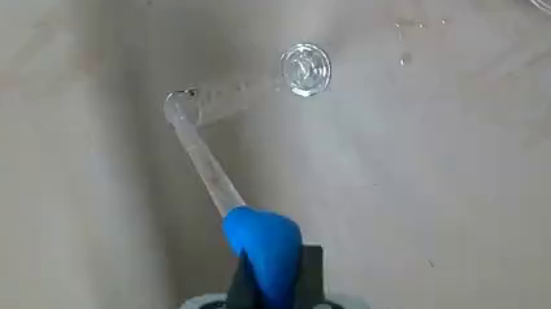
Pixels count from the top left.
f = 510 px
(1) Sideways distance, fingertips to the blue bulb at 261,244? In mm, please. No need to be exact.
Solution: 5 millimetres to the left
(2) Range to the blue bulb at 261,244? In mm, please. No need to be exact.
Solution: About 136 millimetres
